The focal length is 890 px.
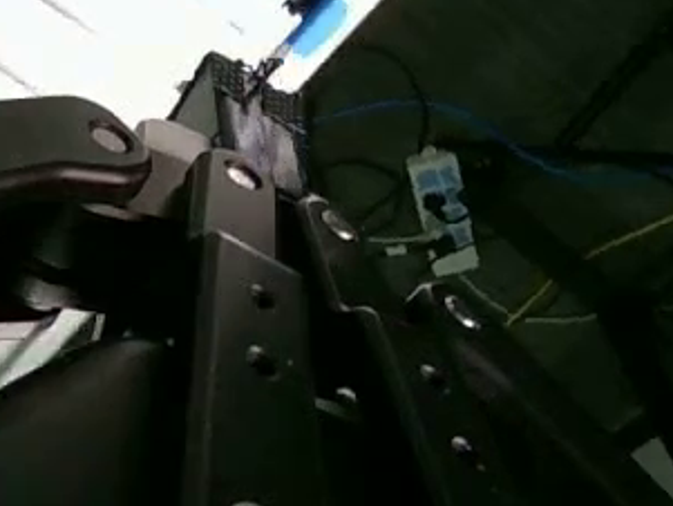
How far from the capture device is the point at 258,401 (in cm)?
8.0

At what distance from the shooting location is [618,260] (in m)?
1.505

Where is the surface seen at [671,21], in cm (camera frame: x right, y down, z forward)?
(44.6, -31.5, 125.9)

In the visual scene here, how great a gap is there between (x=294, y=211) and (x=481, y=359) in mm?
33

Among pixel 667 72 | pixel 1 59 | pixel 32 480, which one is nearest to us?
pixel 32 480

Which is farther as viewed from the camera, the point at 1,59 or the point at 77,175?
the point at 1,59

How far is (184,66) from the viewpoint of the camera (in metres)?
0.376

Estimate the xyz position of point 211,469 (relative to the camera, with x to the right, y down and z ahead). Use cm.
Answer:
(-1.0, 1.7, 7.0)

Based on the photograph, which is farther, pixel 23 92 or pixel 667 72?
pixel 667 72

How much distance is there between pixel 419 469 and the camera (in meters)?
0.086

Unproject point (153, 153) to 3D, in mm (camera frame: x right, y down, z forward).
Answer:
(-26, -14, 121)

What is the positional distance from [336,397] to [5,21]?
0.308 meters

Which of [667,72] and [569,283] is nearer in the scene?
[667,72]

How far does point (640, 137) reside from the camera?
136.9cm

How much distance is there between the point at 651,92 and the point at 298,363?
1333mm

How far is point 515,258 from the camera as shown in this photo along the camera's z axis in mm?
1485

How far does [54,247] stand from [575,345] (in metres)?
1.567

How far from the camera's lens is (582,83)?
131.8cm

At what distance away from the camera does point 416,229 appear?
57.40 inches

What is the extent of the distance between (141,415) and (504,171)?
52.79 inches

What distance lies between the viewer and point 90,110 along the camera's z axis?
0.366 ft

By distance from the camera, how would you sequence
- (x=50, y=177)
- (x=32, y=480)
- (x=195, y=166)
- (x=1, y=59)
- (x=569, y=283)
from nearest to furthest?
(x=32, y=480) → (x=50, y=177) → (x=195, y=166) → (x=1, y=59) → (x=569, y=283)
